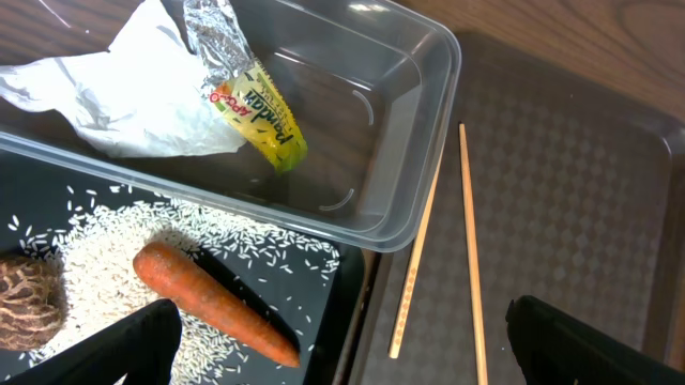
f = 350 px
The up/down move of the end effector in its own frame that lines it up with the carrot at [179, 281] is 3 inches down.
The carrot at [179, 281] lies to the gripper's left.
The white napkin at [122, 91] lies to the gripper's left.
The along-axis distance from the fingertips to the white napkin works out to 7 inches.
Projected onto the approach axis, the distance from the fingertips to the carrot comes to 4 inches.
